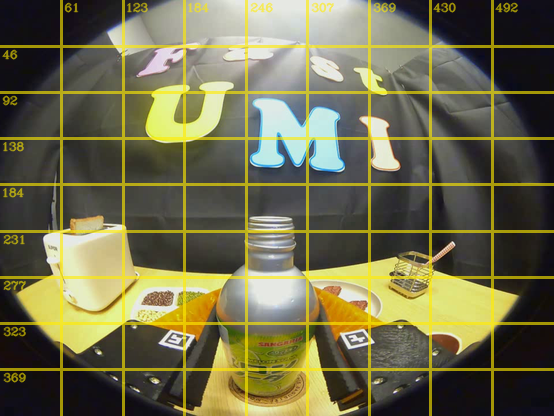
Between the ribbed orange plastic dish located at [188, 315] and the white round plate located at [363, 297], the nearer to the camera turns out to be the ribbed orange plastic dish.
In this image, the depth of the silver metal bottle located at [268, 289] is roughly 9.3cm.
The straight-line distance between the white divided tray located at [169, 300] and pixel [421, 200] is 102.5cm.
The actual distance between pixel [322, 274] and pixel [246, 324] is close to 48.3cm.
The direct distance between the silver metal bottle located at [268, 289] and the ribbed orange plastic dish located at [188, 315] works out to 5.8cm.
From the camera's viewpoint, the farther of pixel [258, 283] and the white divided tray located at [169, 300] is the white divided tray located at [169, 300].
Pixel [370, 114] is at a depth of 67.6cm.
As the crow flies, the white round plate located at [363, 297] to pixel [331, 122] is 64.3cm.
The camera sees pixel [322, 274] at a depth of 51.4cm.
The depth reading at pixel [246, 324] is 8.1cm.
